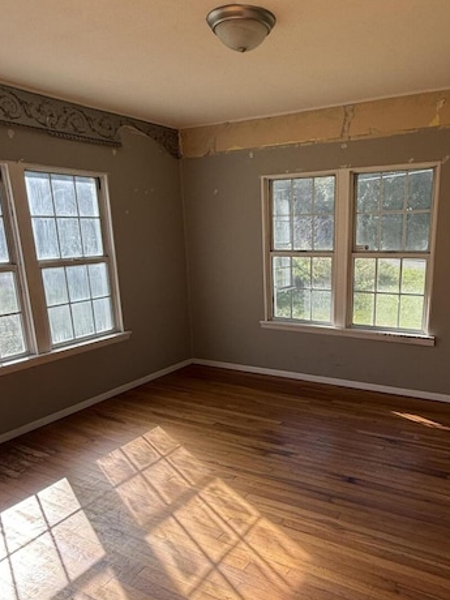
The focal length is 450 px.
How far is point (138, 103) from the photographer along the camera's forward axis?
4.01 metres

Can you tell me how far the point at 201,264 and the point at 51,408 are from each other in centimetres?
213

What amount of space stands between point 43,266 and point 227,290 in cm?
183

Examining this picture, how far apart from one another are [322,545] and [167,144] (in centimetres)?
403

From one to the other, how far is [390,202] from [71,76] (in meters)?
2.57

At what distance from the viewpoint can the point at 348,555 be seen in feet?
6.47

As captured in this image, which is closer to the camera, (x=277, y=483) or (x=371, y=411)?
(x=277, y=483)

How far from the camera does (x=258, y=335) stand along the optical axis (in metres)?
4.73

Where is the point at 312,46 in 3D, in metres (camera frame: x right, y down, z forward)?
(0.52, -1.42, 2.68)

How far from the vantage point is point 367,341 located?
402cm

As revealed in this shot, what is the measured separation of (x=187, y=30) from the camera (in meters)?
2.51

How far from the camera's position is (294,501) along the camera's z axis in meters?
2.44

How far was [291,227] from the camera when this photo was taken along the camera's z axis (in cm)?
441

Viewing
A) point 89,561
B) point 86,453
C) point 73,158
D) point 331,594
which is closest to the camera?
point 331,594

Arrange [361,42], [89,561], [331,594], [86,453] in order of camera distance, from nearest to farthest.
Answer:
[331,594] → [89,561] → [361,42] → [86,453]

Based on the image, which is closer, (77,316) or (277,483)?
(277,483)

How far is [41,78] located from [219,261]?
2177 millimetres

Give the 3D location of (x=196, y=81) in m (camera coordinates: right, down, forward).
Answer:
(-0.17, -1.49, 3.36)

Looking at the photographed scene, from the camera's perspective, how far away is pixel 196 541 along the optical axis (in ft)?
7.15

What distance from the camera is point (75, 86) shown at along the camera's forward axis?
358 cm

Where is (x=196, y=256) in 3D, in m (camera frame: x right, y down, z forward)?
(-0.27, -0.44, 5.07)

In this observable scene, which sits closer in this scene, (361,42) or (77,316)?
(361,42)

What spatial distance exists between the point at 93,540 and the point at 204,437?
121 centimetres
